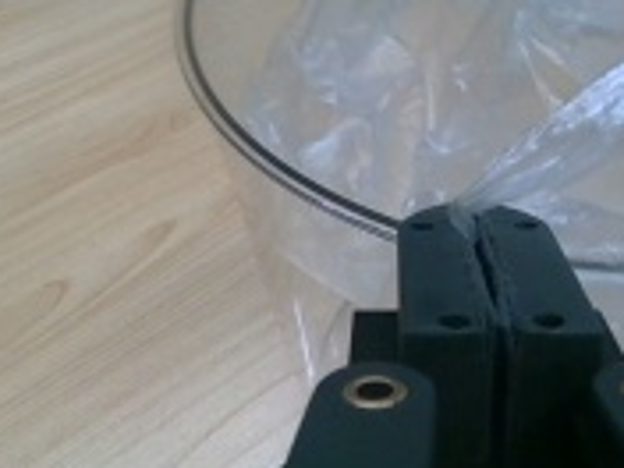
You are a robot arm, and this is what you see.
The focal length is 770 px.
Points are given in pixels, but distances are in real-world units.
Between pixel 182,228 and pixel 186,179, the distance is 3 cm.
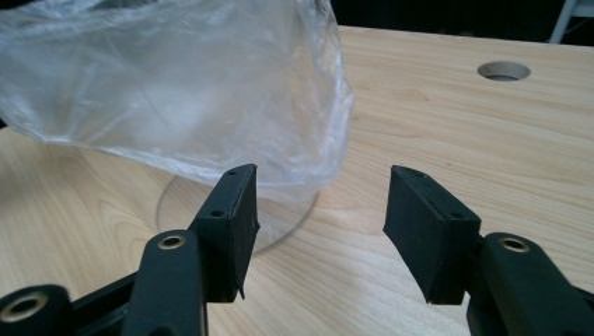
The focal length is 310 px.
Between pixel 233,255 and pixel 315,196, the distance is 17 cm.
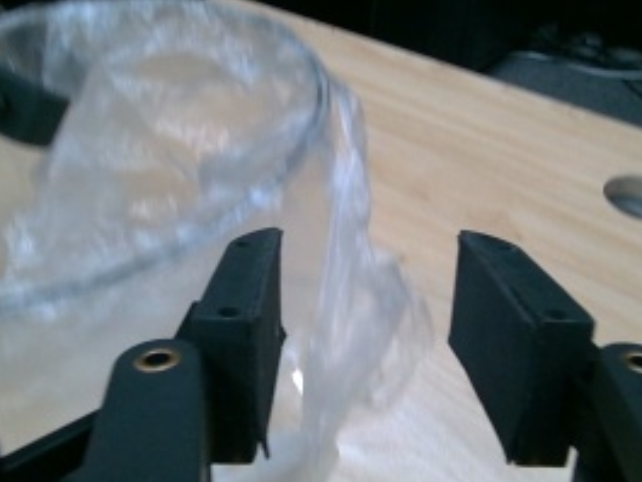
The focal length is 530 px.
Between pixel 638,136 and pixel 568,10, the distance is 181 cm.
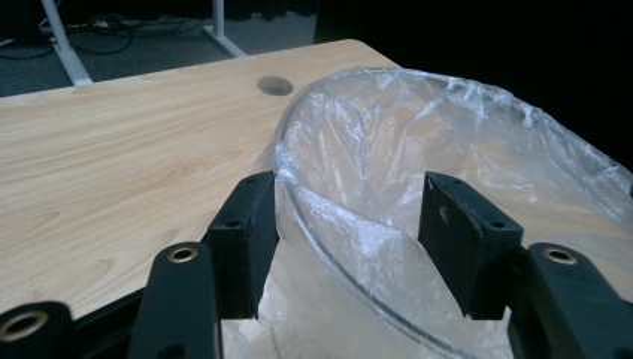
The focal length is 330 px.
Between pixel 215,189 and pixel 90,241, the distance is 10 cm.
